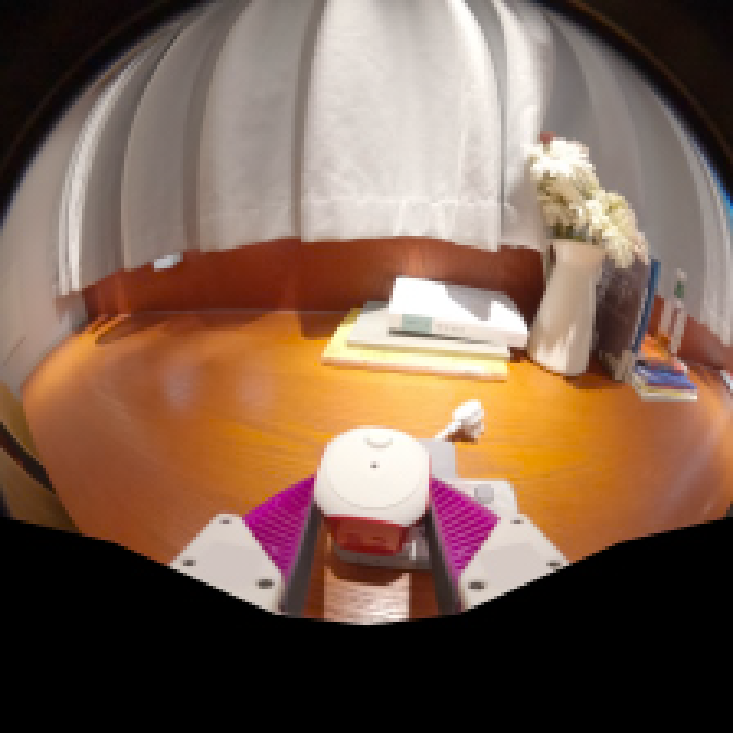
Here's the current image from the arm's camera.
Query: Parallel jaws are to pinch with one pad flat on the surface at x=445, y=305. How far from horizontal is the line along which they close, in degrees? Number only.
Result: 80
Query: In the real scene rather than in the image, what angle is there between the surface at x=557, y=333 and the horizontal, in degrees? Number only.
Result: 77
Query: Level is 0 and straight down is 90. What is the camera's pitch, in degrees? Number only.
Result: 32
